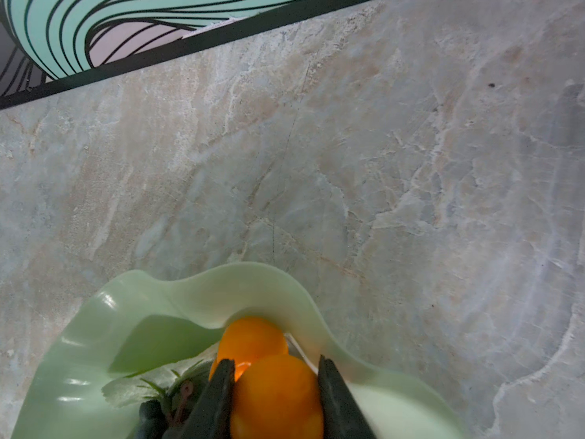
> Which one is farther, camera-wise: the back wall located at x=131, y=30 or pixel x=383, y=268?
the back wall located at x=131, y=30
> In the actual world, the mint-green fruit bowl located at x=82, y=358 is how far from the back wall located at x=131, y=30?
22.9cm
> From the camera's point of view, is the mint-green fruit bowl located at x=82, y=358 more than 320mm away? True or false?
false
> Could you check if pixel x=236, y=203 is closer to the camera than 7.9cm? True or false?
false
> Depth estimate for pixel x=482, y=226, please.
14.6cm
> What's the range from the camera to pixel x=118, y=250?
19.7cm
